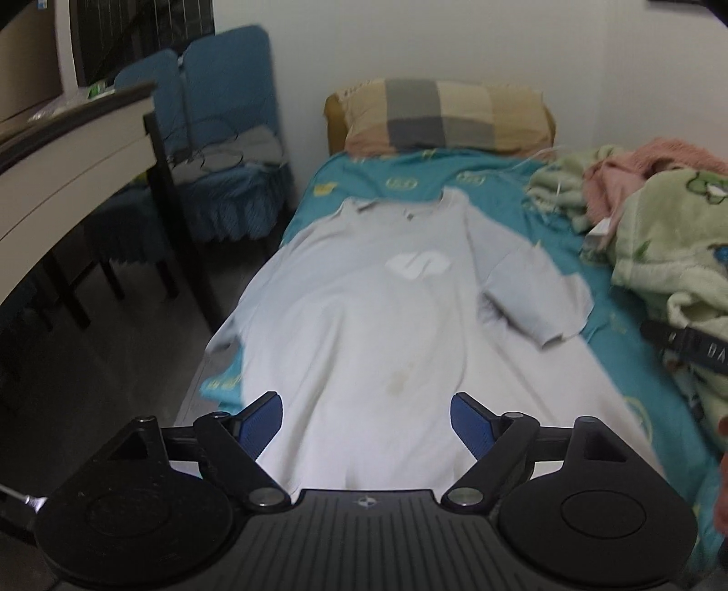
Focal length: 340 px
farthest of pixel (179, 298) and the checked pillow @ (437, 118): pixel (179, 298)
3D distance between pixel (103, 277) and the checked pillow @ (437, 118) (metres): 1.714
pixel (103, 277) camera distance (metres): 1.373
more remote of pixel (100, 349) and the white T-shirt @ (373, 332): pixel (100, 349)
